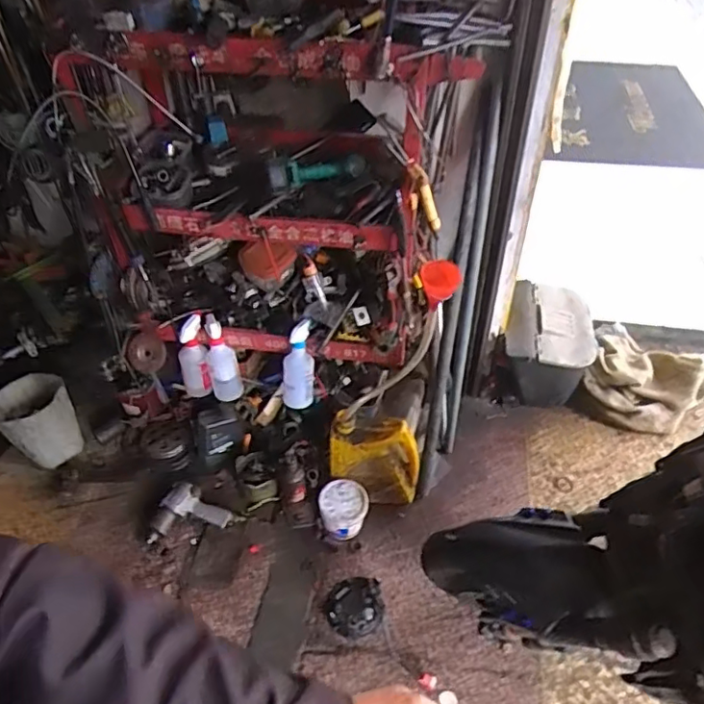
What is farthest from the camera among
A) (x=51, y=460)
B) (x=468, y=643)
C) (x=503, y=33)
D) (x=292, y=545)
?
(x=51, y=460)

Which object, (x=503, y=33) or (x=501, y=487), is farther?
(x=501, y=487)

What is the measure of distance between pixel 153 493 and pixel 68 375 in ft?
1.486

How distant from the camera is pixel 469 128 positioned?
130.9 cm

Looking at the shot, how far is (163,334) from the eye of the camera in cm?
143.3

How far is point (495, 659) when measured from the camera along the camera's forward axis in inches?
51.23

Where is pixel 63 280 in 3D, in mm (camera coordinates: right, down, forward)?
(-886, -220, 1796)

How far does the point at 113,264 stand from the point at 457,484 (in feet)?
3.387

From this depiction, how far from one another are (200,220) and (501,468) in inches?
41.18

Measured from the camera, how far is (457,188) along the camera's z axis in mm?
1375

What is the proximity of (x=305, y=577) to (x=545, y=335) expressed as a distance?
970 mm

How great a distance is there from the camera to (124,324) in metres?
1.427

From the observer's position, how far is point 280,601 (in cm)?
137.8

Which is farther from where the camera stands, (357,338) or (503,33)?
(357,338)

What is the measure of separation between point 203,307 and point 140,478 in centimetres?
54.5

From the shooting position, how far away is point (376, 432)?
1.373 m

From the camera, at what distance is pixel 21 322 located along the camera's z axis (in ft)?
5.821

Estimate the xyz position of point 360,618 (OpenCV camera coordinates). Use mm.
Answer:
(18, 587, 1284)

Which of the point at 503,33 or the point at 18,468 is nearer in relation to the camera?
the point at 503,33

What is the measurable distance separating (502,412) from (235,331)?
2.817ft

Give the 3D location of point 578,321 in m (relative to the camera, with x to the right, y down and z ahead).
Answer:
(0.689, -0.092, 1.776)

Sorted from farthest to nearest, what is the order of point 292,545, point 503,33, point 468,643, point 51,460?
point 51,460 → point 292,545 → point 468,643 → point 503,33

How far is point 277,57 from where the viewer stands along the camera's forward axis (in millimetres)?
995
